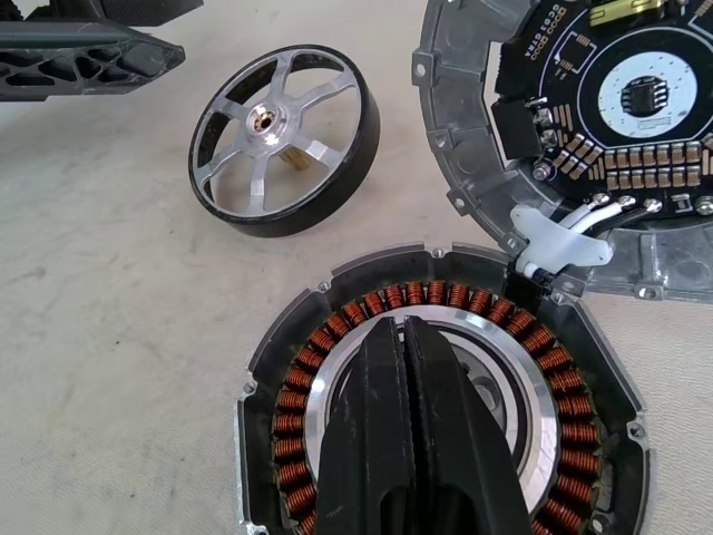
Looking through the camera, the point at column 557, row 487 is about 9.1 centimetres away.
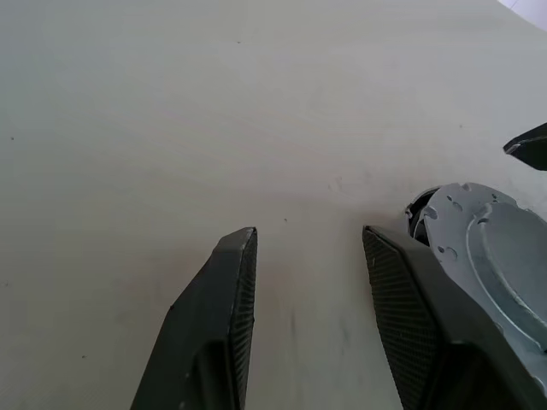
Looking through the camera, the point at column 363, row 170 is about 19.5 centimetres away.
